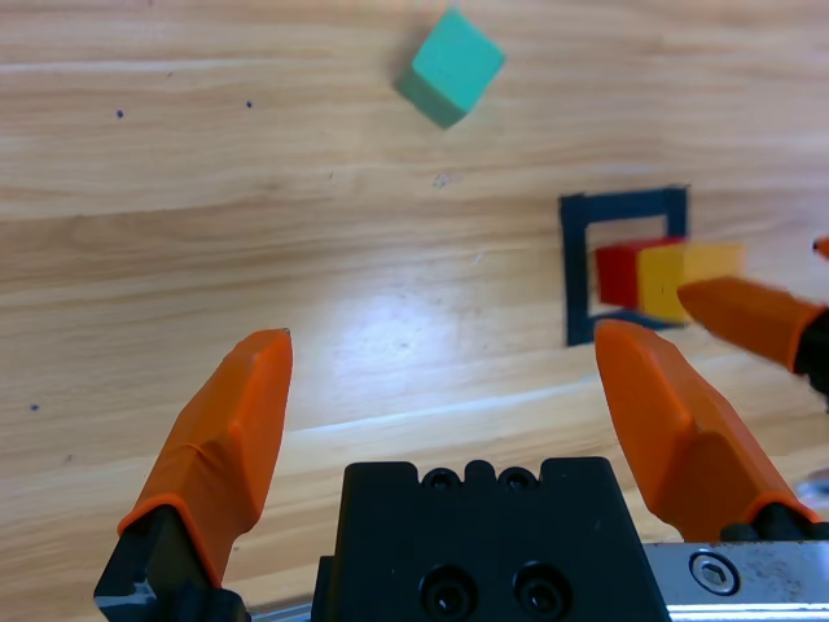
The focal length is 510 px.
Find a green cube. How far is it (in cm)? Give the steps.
Pixel: (459, 61)
Endpoints: (422, 111), (479, 31)
Apparent span = √((479 − 422)² + (111 − 31)²) = 98 px
Physical span ≈ 5.2 cm
Distance from the camera = focal length × physical span ÷ apparent span = 510 × 5.2 ÷ 98 = 27.1 cm
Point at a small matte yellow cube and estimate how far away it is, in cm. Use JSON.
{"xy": [671, 266], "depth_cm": 28.2}
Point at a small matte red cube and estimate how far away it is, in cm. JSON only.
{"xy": [617, 258], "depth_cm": 32.8}
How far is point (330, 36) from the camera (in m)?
0.291
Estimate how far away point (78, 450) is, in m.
0.287
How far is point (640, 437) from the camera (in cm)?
11.2
